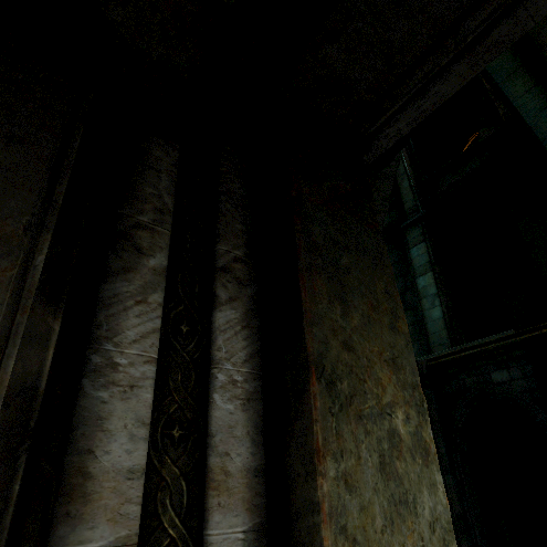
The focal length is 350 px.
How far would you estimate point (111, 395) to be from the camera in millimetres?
925

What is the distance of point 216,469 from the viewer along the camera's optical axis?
100 centimetres

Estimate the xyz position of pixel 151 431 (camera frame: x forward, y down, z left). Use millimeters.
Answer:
(987, 465, 357)

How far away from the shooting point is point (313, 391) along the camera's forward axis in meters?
1.07

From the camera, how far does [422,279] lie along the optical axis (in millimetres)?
11057

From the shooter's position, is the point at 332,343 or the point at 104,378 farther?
the point at 332,343

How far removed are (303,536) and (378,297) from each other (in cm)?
93

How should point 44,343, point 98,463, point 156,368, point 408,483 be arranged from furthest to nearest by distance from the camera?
point 408,483
point 156,368
point 44,343
point 98,463

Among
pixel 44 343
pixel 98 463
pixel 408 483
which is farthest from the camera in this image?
pixel 408 483

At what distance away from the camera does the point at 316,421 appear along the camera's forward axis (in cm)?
102

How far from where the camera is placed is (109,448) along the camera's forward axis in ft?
2.83

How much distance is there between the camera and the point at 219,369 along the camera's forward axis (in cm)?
116

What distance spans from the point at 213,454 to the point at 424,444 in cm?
78

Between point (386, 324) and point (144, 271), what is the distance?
0.97m

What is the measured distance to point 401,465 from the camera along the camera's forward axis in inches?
45.1

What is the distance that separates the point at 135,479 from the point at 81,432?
0.61 ft

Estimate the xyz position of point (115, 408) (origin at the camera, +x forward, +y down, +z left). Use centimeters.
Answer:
(92, 37, 43)

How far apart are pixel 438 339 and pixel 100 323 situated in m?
10.3

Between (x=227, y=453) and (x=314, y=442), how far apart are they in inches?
10.7

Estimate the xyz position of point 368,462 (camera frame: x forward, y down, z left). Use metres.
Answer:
(1.06, 0.59, -0.29)

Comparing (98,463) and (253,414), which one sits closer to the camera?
(98,463)

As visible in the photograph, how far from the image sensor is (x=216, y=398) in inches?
43.7
